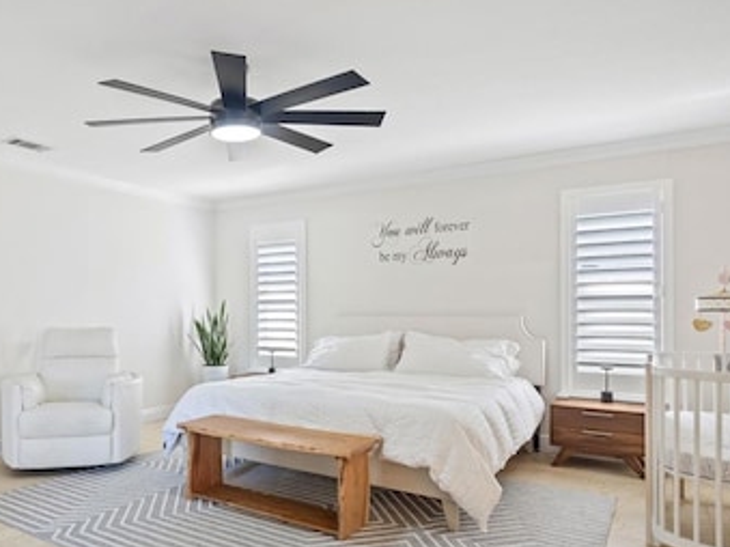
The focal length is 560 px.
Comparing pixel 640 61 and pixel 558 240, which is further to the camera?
pixel 558 240

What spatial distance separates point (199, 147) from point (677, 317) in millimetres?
3912

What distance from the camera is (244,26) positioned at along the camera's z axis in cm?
262

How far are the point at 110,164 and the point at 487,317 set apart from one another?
144 inches

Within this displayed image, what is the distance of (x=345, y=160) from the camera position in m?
5.11

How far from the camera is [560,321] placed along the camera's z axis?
515 centimetres

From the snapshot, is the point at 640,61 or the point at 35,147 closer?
the point at 640,61

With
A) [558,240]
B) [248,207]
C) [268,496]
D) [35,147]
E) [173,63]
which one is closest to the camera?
[173,63]

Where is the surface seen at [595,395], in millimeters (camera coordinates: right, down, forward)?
(1776, 1004, 4999)

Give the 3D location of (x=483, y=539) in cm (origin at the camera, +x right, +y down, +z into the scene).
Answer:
(59, 140, 307)

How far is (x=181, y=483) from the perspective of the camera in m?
3.61

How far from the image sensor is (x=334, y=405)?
11.3 feet

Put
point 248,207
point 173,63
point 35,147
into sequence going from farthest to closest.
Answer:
point 248,207, point 35,147, point 173,63

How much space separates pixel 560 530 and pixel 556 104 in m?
2.62

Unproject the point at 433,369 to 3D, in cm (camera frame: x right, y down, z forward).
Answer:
(51, 80, 479)

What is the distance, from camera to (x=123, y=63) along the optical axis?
9.36ft

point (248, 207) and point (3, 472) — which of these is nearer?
point (3, 472)

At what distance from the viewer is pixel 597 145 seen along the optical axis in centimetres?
512

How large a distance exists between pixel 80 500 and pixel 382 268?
3.59 metres

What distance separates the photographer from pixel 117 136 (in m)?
4.03

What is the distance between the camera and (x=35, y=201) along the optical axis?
4.55 m

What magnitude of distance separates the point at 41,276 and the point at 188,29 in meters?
3.09

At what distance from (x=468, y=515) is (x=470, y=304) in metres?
2.44
